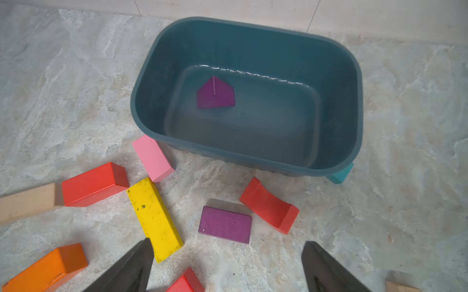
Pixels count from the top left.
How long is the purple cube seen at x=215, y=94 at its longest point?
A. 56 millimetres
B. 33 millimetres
A
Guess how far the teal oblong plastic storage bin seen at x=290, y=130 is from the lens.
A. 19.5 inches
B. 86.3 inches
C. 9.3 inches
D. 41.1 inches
C
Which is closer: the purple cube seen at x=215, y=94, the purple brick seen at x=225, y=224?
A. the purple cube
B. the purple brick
B
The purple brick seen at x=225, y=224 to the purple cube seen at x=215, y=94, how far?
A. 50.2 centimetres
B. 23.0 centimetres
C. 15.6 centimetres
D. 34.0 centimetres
C
